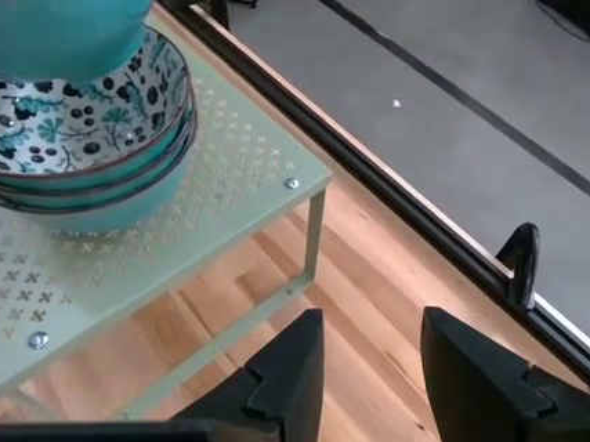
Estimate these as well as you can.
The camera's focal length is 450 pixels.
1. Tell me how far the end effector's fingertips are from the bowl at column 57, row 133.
about 0.228 meters
